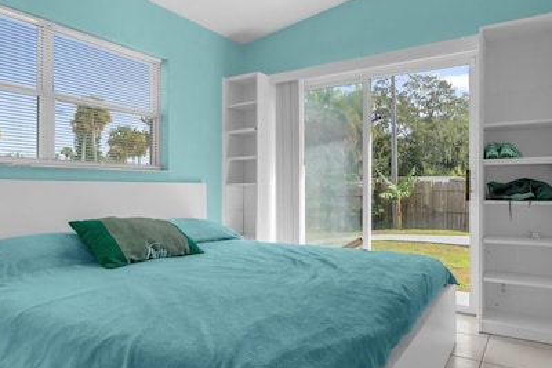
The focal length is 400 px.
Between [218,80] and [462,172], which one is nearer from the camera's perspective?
[462,172]

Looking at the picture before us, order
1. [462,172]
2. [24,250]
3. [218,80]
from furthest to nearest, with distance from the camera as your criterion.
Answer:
[218,80] → [462,172] → [24,250]

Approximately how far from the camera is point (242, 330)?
1.24 metres

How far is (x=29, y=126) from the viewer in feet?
9.43

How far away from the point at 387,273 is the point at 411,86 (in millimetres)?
2419

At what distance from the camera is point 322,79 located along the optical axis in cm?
431

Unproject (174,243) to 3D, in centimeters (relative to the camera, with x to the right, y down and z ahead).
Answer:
(-68, 40, 271)

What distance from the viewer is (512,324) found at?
290cm

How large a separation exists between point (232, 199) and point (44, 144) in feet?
6.47

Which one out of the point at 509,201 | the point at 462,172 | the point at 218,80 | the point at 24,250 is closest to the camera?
the point at 24,250

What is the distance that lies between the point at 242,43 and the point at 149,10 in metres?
1.29

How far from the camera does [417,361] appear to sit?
1.76 meters

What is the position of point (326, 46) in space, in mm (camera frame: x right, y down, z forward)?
(511, -1398, 4060)

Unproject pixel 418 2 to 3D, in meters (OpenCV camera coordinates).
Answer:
(1.26, -1.60, 3.53)

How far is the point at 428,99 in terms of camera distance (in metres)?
3.77

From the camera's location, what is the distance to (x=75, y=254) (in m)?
2.43

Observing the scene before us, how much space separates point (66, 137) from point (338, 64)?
2.53m

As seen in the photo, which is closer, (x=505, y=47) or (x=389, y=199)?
(x=505, y=47)

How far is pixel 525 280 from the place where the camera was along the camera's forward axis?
289 centimetres

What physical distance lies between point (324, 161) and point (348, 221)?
69 cm

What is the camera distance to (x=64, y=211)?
2.82 meters

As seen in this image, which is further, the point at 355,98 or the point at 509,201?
the point at 355,98

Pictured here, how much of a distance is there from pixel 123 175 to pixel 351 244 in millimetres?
2296
